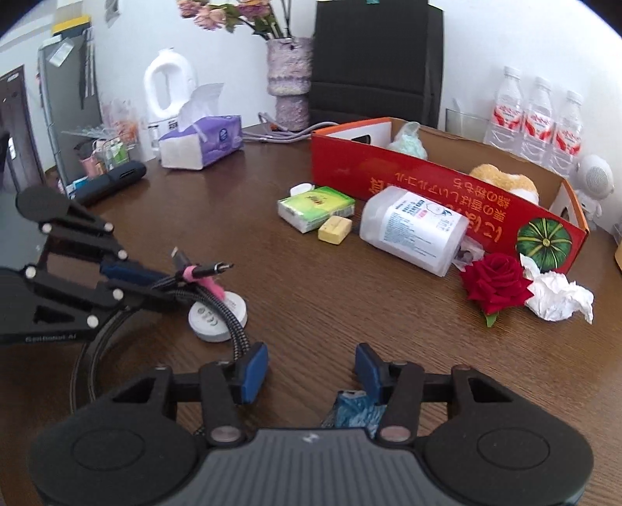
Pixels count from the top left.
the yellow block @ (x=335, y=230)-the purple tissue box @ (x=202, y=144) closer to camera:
yellow block
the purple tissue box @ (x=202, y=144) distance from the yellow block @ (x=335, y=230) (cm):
29.8
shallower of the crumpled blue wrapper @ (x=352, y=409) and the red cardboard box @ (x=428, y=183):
crumpled blue wrapper
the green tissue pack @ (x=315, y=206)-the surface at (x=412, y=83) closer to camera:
green tissue pack @ (x=315, y=206)
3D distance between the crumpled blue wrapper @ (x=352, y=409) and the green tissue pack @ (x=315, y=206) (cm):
20.1
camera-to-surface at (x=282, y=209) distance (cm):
29.0
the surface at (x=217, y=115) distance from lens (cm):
47.3
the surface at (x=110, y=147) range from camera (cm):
131.8
